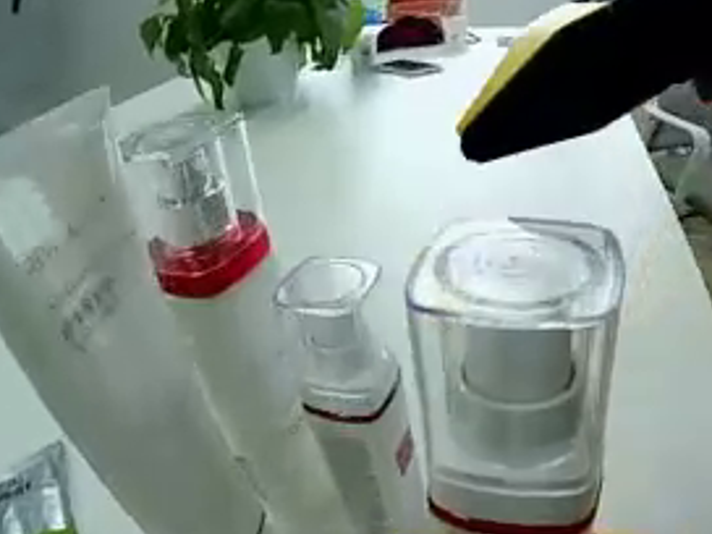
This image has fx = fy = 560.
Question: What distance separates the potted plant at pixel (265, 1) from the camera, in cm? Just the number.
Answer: 80.8

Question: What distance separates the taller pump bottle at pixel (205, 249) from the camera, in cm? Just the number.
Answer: 17.2

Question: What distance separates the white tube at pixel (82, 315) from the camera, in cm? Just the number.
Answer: 12.3

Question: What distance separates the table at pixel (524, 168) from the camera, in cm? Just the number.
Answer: 53.7

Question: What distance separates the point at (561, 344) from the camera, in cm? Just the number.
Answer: 6.2

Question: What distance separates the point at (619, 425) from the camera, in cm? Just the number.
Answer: 23.9

